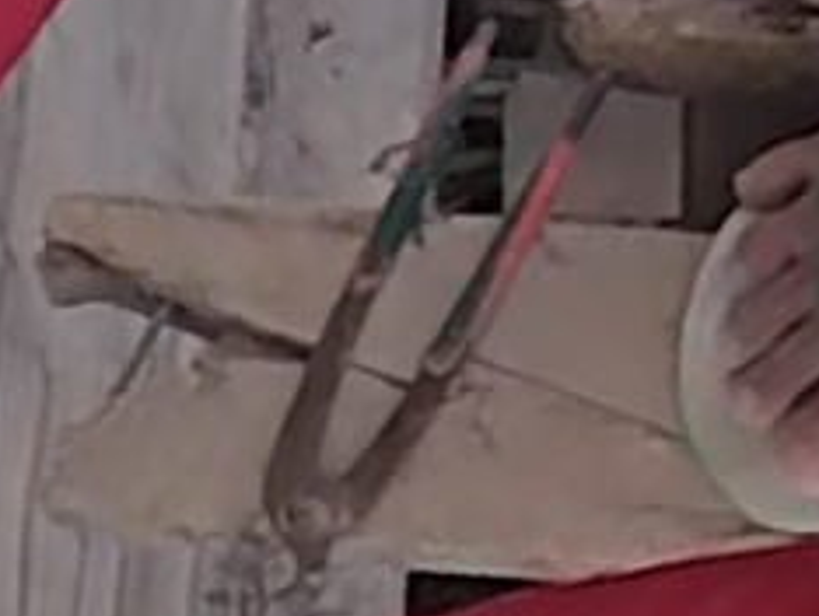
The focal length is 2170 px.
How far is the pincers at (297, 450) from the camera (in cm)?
75.2
